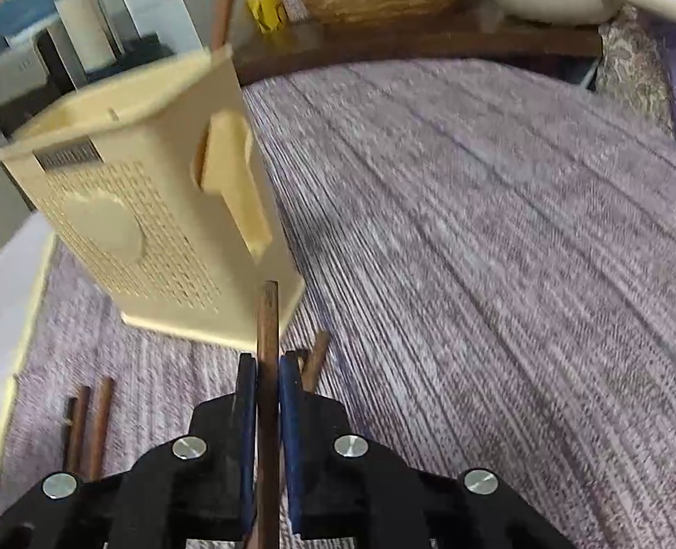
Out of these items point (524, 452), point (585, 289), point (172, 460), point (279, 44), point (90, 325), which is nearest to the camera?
point (172, 460)

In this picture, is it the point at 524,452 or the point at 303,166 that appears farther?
the point at 303,166

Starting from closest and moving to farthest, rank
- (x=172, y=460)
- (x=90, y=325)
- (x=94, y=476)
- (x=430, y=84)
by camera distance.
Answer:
(x=172, y=460) < (x=94, y=476) < (x=90, y=325) < (x=430, y=84)

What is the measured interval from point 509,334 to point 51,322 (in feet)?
1.14

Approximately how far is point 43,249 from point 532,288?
0.47 meters

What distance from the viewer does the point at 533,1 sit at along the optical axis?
528 mm

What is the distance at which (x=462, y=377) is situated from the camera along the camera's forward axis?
0.20 metres

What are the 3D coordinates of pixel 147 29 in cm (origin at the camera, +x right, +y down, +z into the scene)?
(-41.8, -56.9, 77.9)

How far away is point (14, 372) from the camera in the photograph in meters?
0.26

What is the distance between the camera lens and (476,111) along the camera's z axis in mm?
393

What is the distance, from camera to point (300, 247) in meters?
0.30

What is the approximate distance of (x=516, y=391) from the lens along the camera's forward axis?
0.623 feet

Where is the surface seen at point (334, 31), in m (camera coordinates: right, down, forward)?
(0.010, -0.488, 0.754)

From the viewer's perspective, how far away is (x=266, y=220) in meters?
0.22

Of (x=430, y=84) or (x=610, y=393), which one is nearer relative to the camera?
(x=610, y=393)

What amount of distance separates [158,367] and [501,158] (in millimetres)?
305

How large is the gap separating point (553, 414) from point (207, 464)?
16.8cm

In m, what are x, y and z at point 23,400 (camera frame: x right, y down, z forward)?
(-0.229, 0.099, 0.240)

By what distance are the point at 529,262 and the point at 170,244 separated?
0.681ft

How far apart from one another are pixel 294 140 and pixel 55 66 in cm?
58.1

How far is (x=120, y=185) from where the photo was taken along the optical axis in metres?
0.16

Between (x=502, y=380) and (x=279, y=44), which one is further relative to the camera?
(x=279, y=44)

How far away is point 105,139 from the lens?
14.4 cm
